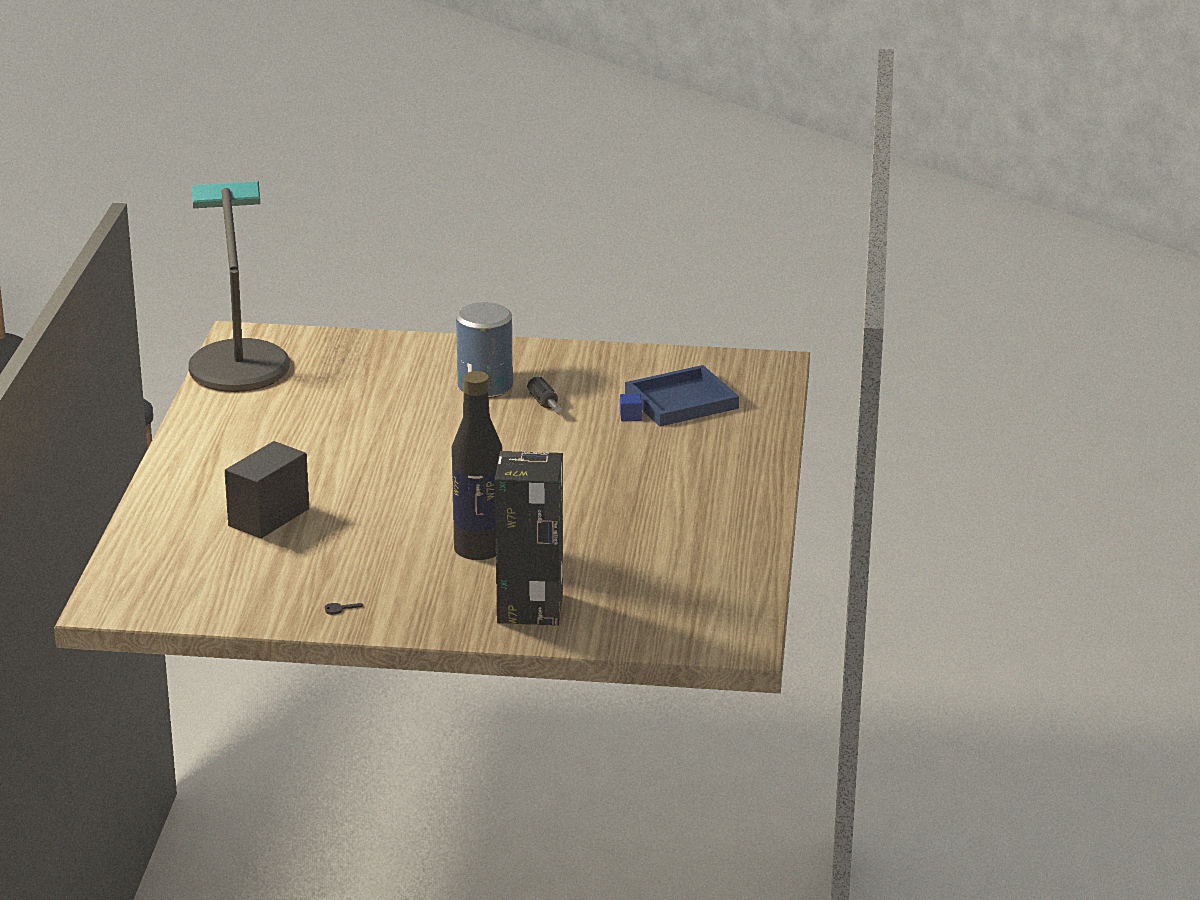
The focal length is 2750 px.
Prompt: Camera-to-key located at (339, 607) range in m? Use a full sentence.
Response: From the look of it, the key located at (339, 607) is 3.18 m from the camera.

Prompt: Camera-to-box located at (267, 489) range in m? Use a full sentence.
Response: From the look of it, the box located at (267, 489) is 3.31 m from the camera.

Prompt: Camera-to-screwdriver located at (544, 394) range in m? Use a full sentence.
Response: From the look of it, the screwdriver located at (544, 394) is 3.61 m from the camera.

